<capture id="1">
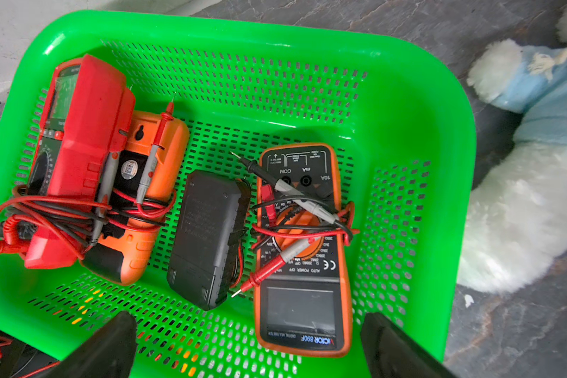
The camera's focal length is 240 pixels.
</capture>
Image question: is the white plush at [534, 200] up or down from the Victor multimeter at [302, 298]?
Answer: up
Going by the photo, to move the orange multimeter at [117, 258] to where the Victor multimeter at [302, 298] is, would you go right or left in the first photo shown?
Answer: right
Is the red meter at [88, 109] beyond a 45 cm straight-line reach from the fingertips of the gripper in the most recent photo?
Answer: no
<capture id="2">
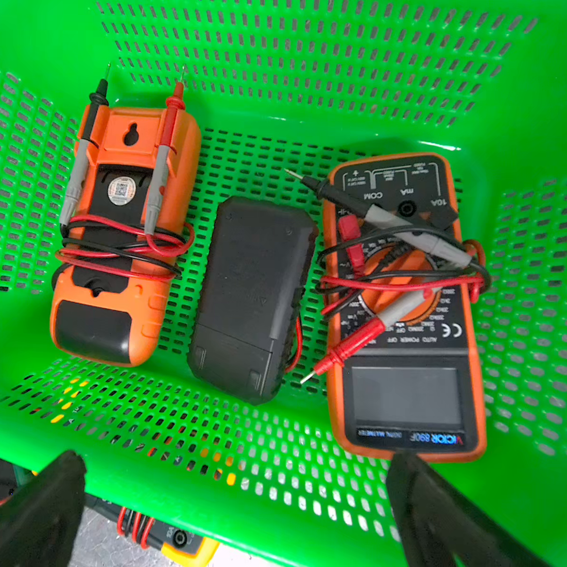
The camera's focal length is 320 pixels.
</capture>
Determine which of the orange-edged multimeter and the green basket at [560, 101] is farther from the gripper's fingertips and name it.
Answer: the green basket
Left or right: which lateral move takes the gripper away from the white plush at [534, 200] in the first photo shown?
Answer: left
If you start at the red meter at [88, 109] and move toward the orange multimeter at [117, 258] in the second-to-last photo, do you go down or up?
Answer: down
